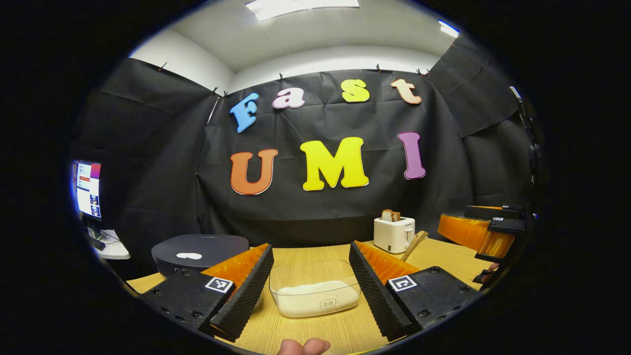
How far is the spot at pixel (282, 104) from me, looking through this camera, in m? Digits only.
0.910
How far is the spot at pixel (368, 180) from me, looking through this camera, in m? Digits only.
0.742
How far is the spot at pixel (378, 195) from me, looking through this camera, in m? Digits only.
0.721
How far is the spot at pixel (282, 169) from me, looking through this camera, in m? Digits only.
0.832
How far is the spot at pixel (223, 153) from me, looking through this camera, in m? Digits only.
0.923
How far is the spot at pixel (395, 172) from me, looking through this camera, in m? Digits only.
0.715
